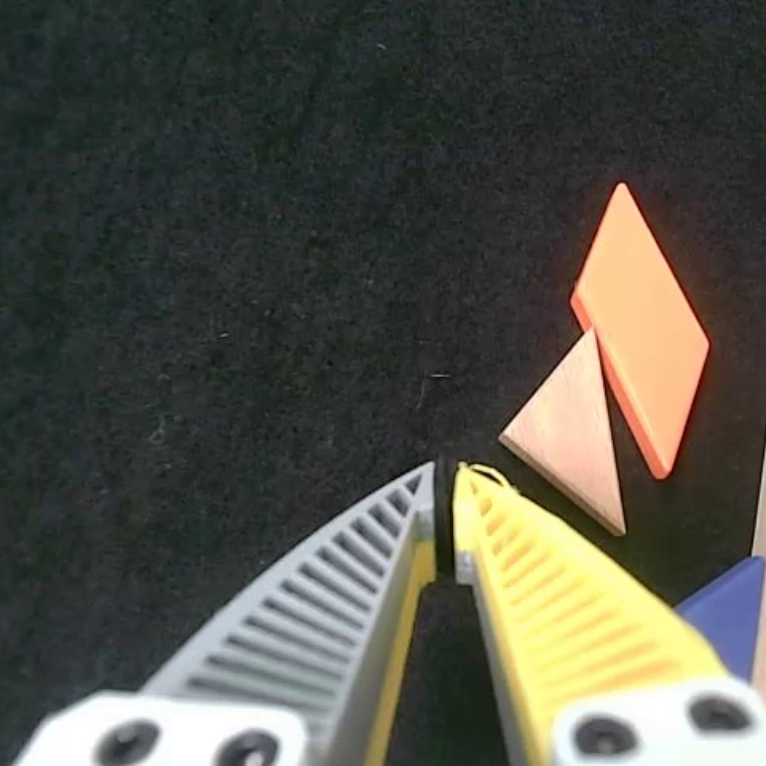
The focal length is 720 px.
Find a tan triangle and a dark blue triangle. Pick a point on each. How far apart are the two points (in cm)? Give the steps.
Tan triangle: pixel (560, 434), depth ≈ 16.3 cm
Dark blue triangle: pixel (723, 610), depth ≈ 15.4 cm
Offset across the image ≈ 4.9 cm
Depth offset = 16.3 − 15.4 = 0.9 cm
Distance = √(offset across the image² + depth offset²) = √(4.9² + 0.9²) = 5.0 cm
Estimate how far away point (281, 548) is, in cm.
15.5
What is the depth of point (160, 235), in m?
0.175
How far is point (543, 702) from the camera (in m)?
0.080
